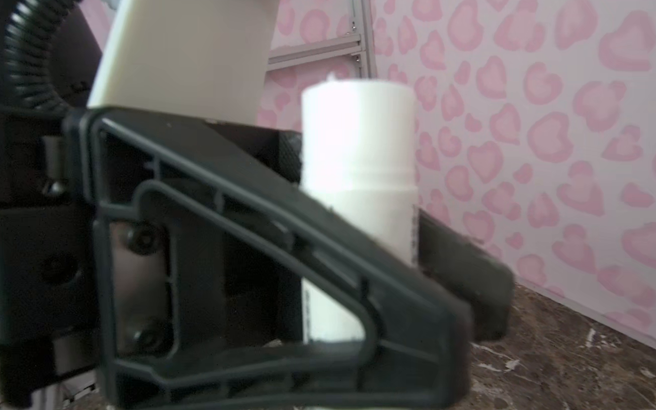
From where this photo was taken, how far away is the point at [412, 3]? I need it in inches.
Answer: 25.0
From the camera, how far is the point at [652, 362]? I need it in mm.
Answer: 410
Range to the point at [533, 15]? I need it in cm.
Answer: 47.2
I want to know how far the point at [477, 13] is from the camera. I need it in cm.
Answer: 53.8
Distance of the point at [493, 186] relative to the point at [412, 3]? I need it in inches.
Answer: 13.8
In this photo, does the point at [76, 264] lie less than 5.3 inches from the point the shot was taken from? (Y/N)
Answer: Y
